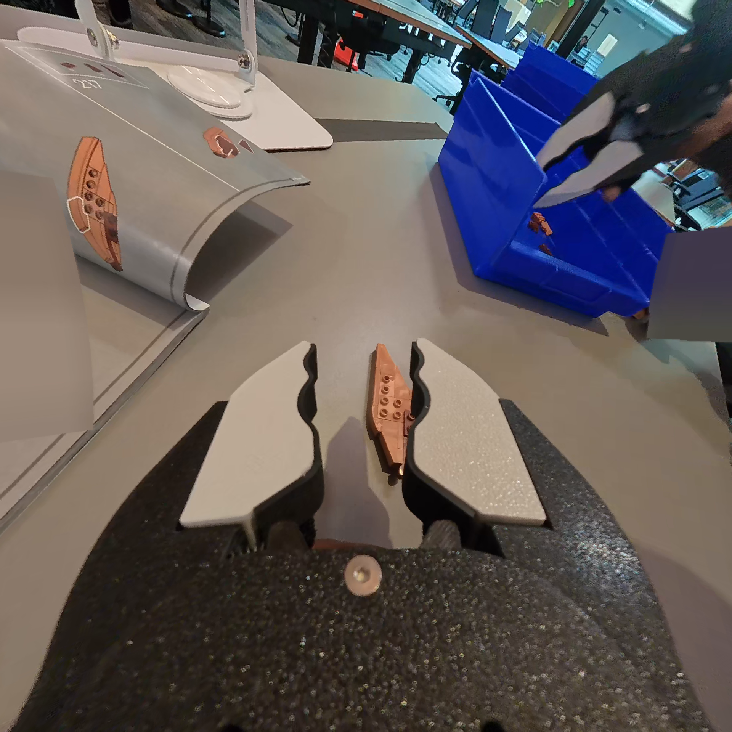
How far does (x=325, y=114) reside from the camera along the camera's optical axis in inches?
15.54

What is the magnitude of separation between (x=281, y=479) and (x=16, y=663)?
108 millimetres

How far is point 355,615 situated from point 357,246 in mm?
268

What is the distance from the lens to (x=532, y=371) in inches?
10.79

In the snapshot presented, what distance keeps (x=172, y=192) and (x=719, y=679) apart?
399 mm

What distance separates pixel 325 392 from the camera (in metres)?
0.183

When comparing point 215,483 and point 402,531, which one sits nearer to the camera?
point 215,483

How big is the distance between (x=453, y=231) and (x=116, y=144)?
316mm

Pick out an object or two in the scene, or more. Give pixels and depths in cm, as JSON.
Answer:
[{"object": "open instruction booklet", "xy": [138, 178], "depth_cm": 13.6}, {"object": "bin", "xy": [495, 178], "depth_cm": 30.4}]

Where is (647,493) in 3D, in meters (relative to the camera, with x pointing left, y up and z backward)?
(-0.226, -0.103, -0.247)

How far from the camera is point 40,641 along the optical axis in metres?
0.095

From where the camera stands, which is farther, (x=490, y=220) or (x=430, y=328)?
(x=490, y=220)

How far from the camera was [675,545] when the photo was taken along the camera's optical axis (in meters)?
0.227

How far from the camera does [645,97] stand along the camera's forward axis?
27.1 cm

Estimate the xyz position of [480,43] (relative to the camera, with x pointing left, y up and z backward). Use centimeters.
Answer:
(-103.3, 290.1, -276.1)

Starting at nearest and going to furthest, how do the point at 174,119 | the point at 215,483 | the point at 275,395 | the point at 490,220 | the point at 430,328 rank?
the point at 215,483, the point at 275,395, the point at 174,119, the point at 430,328, the point at 490,220

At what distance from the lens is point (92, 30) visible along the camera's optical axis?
238 millimetres

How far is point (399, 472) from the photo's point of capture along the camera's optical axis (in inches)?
6.47
